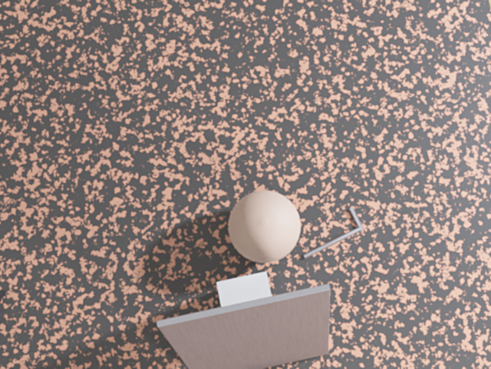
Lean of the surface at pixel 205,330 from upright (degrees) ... 19
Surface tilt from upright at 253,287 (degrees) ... 90
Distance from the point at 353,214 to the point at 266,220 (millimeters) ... 106
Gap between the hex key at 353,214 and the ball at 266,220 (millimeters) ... 20
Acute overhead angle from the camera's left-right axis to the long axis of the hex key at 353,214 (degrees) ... 26
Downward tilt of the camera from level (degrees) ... 80
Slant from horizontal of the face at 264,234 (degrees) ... 20
